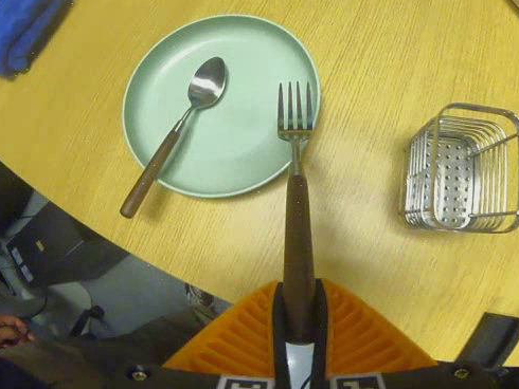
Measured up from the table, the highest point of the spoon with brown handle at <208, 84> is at 4 cm.
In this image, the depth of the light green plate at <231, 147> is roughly 34 cm.
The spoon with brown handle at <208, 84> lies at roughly 35 cm from the camera.
